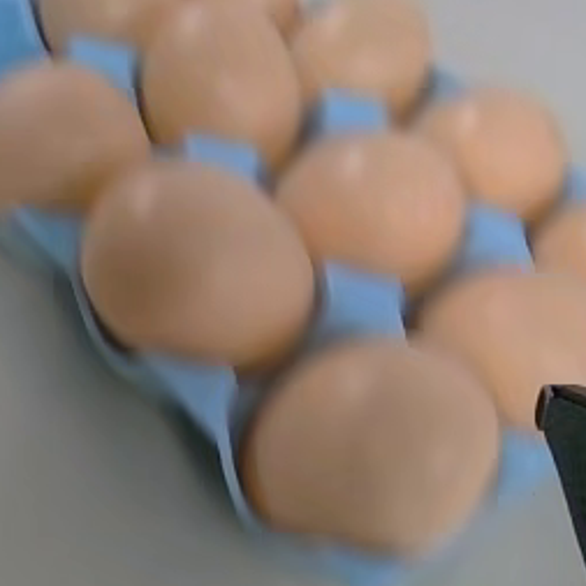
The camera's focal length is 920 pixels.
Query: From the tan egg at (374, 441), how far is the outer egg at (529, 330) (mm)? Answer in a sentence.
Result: From the tan egg at (374, 441) to the outer egg at (529, 330) it is 44 millimetres.
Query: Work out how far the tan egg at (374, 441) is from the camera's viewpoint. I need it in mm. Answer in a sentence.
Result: The tan egg at (374, 441) lies at roughly 168 millimetres from the camera.
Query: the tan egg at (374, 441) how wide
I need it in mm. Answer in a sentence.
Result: The span of the tan egg at (374, 441) from edge to edge is 43 millimetres.
